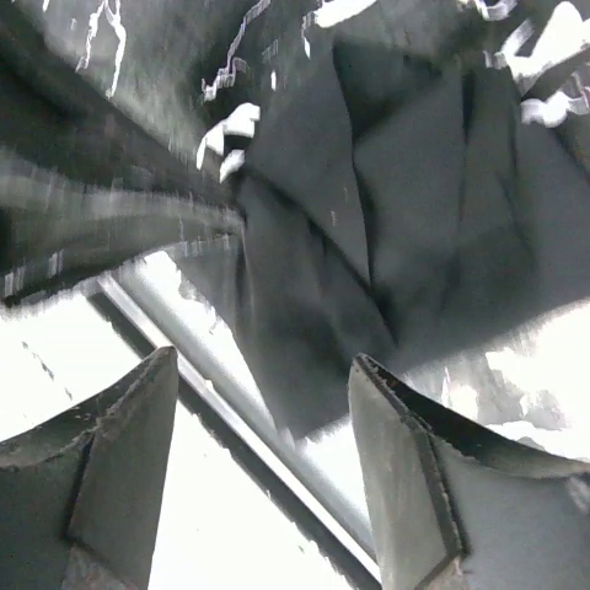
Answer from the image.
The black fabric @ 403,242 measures 10.4 cm across.
